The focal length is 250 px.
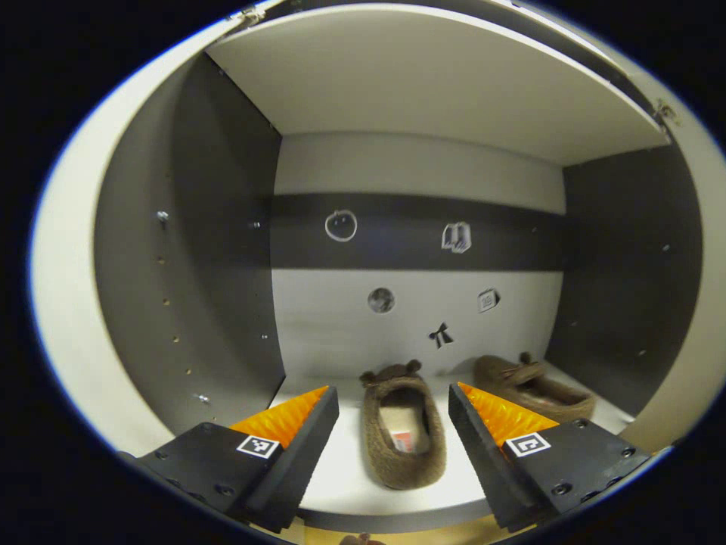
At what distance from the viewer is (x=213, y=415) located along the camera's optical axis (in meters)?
0.147

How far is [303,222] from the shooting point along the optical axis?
326mm

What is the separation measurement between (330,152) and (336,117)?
0.061 metres

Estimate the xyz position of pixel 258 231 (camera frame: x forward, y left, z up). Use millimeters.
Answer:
(287, 136, 59)

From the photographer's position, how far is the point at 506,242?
1.030 ft

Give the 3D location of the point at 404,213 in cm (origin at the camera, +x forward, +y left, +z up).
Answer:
(31.6, -5.5, 9.2)

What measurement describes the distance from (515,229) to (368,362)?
32.8cm

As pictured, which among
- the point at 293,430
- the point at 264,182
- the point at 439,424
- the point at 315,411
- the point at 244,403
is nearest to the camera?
the point at 293,430

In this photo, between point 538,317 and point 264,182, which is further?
point 538,317

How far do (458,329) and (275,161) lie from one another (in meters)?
0.400

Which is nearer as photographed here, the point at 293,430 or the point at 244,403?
the point at 293,430

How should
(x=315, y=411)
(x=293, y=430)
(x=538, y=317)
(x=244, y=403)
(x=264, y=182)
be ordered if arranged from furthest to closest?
(x=538, y=317) > (x=264, y=182) > (x=244, y=403) > (x=315, y=411) > (x=293, y=430)

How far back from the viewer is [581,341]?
260mm

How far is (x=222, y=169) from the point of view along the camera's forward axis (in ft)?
0.600

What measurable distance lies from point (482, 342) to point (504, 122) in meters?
0.378

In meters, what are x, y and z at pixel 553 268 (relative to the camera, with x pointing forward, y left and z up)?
(0.316, -0.320, 0.009)

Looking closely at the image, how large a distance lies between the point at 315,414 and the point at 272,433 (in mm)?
29

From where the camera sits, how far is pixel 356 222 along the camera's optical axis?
1.058 ft

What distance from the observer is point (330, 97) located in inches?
8.26

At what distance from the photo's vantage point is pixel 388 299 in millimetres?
338

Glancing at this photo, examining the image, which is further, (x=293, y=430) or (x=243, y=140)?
(x=243, y=140)

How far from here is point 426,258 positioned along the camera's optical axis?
1.067 ft

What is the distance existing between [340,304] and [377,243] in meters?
0.112
